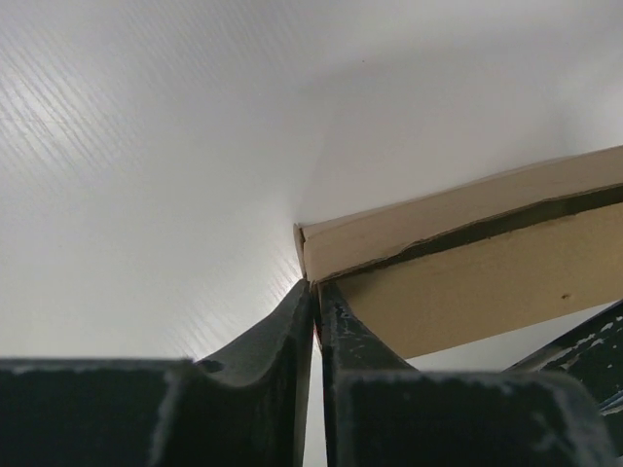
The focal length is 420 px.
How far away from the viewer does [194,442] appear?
0.037 m

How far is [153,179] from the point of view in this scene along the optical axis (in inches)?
9.80

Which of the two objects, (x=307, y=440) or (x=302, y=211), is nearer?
(x=307, y=440)

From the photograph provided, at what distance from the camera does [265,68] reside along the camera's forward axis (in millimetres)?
238

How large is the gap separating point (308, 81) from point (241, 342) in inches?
7.37

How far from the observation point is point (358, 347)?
0.085 m

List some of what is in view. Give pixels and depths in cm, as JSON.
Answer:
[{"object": "box", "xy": [508, 263], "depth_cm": 16.9}]

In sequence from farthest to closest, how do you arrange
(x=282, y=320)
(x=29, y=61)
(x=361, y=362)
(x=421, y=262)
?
(x=29, y=61) > (x=421, y=262) > (x=282, y=320) > (x=361, y=362)

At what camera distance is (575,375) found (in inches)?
11.86

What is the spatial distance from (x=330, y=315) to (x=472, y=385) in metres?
0.075

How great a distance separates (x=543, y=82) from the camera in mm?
248

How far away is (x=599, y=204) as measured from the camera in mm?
169

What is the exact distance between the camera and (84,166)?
245 millimetres

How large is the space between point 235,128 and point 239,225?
0.057m

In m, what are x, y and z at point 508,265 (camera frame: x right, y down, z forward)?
(0.082, 0.013, 0.169)

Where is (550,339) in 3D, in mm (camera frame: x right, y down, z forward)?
(174, 77, 294)

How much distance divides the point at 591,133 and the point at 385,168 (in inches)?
5.37

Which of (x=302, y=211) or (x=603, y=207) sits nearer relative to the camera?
(x=603, y=207)
